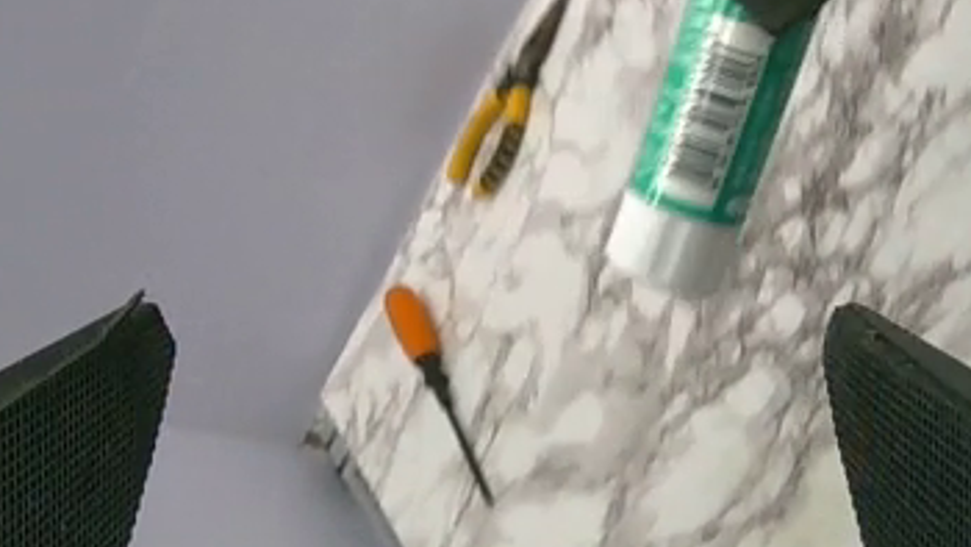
The green-and-white glue stick near x=731, y=73 and the small white cap near x=681, y=254 sit about 3 cm from each other.
The picture puts the small white cap near x=681, y=254 at a depth of 16 cm.
The small white cap near x=681, y=254 has a width of 1 cm.
Taking its longest dimension, the small white cap near x=681, y=254 measures about 2 cm.
